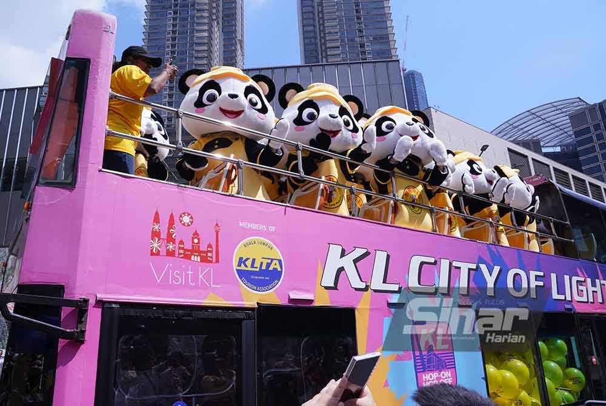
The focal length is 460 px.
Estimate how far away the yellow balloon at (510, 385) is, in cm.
466.4
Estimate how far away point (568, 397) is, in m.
5.305
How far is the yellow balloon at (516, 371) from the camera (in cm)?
487.9
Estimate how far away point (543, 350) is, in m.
5.258
